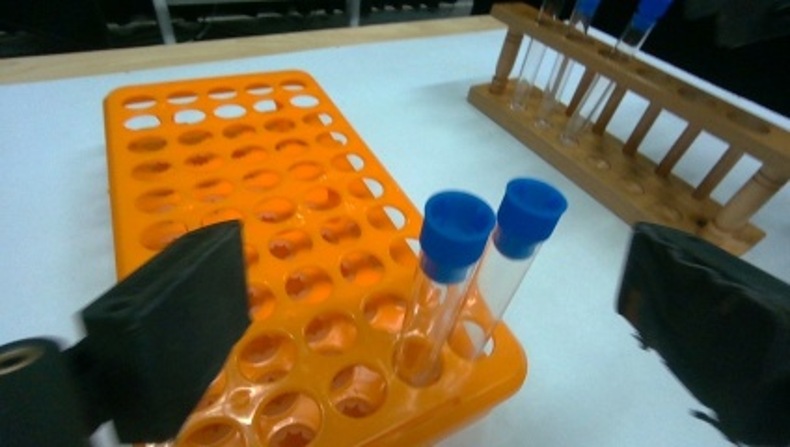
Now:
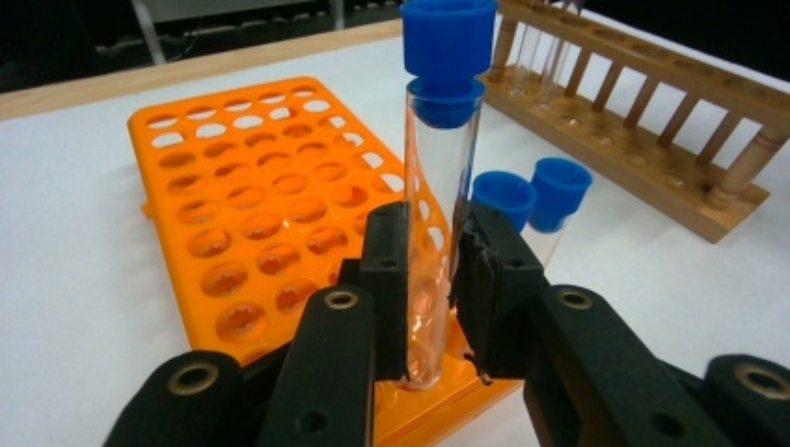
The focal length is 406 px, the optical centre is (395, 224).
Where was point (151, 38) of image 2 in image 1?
[164, 20]
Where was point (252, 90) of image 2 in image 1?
[239, 79]
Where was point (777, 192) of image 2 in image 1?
[774, 234]
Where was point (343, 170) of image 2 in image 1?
[321, 170]
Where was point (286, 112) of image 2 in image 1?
[271, 105]
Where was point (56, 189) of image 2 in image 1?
[25, 162]
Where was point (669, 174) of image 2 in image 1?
[664, 204]
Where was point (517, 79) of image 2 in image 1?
[518, 93]
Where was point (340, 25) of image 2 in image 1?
[354, 24]
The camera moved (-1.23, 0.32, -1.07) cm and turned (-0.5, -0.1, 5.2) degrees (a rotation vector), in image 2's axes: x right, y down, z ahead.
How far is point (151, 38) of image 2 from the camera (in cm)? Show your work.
In image 1: (164, 20)
Lens distortion: small
With the camera's turn undone = (164, 20) rotated by (0.5, 0.1, -5.2) degrees = (146, 38)
Shift in x = 146 − 151 = -5 px, too small to triangulate
Depth by eye ≈ 143.4 cm
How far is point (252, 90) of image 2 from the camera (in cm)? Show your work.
In image 1: (239, 79)
Lens distortion: small
With the camera's turn undone = (239, 79) rotated by (0.5, 0.1, -5.2) degrees = (227, 90)
Shift in x = 227 − 252 = -25 px
Pixels from centre = 227 − 395 = -168 px
Depth = (focal length × move right − pixels from centre × move ahead) / shift = (406 × (-1.23) − (-168) × (-1.07)) / (-25) = (-499.38 − 179.76) / (-25) = -679.14 / (-25) = 27.2 cm
